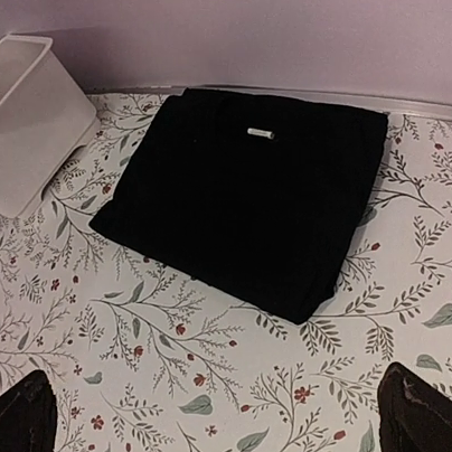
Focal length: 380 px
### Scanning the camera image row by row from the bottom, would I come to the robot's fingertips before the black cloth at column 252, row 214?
Yes.

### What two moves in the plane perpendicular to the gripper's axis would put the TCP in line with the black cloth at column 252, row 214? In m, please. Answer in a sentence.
The gripper should go 0.040 m right and 0.085 m down.

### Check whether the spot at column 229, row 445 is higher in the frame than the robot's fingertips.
No.

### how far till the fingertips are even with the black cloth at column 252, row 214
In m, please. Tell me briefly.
The black cloth at column 252, row 214: 0.267 m.

